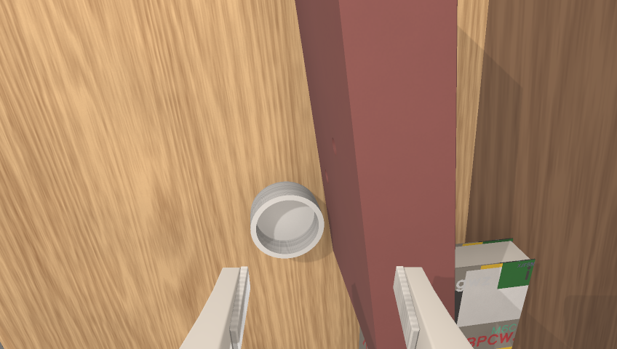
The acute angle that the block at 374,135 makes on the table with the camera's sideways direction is 81 degrees.
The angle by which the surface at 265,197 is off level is 90 degrees.
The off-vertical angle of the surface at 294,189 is 1 degree.
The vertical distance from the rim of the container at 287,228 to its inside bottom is 0.6 inches.
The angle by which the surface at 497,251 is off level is 90 degrees.
